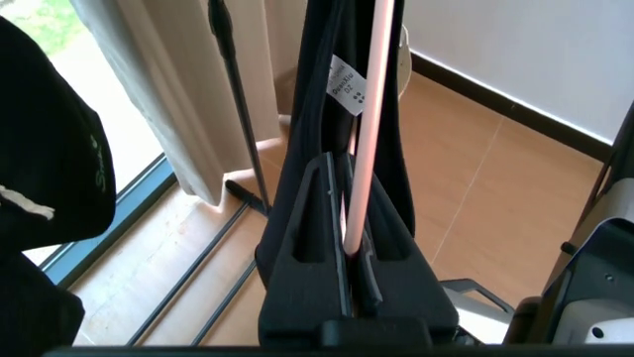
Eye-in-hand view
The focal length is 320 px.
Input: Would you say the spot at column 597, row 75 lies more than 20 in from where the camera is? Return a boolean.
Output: True
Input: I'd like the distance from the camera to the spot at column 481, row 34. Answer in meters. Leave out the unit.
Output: 1.230
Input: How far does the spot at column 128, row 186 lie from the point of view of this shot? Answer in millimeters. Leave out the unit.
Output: 1188
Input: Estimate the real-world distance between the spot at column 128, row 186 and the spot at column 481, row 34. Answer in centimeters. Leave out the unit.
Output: 146.1
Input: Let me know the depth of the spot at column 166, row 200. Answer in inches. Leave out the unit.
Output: 48.5
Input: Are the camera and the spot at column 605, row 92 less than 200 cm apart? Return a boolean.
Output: True
